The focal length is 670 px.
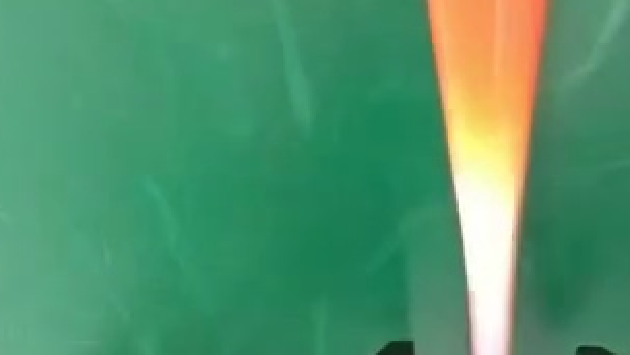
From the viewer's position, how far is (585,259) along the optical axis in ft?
0.347

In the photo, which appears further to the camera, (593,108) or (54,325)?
(54,325)

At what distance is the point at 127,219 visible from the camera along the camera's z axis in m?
0.114

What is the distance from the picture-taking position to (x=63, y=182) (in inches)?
4.51

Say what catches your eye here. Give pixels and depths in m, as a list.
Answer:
- orange-handled fork [482,232]: 0.103 m

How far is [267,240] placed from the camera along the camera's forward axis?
112 millimetres

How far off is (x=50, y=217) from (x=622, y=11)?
0.312 ft

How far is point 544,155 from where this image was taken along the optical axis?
10.3 centimetres

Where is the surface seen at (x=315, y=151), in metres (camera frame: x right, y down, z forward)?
(0.000, -0.004, 0.108)

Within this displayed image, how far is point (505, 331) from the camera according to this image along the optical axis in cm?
10.8

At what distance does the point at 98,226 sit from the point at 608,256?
0.084 metres

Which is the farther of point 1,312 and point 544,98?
point 1,312

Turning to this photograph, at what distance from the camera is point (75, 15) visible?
10.9 centimetres

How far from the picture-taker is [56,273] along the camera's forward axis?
11.8cm

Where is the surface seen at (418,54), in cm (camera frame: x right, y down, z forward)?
(1.6, -1.8, 10.2)

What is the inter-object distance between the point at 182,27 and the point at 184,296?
0.043m
